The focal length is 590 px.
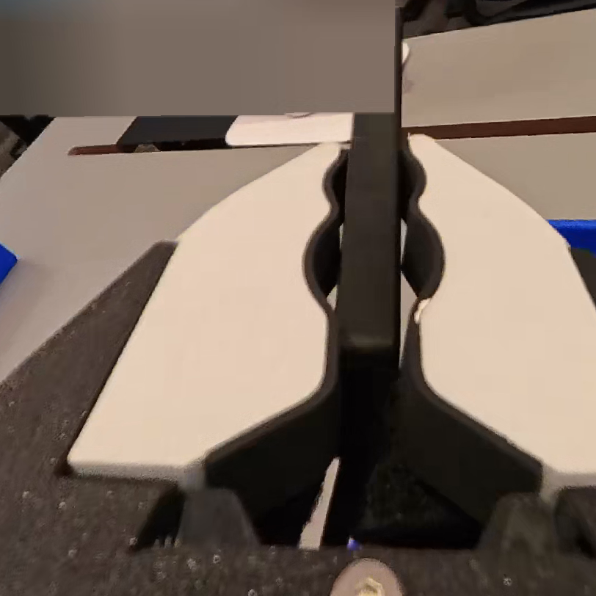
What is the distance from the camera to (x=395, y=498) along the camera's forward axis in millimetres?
99

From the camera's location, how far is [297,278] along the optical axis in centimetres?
8.9

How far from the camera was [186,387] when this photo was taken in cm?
7.6

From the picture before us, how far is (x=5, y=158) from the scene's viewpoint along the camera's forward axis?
3.45 m

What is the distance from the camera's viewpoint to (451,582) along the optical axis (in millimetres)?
54

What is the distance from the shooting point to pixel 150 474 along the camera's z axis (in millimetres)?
69

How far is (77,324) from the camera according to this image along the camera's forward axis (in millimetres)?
86

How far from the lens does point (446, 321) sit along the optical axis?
0.08 metres
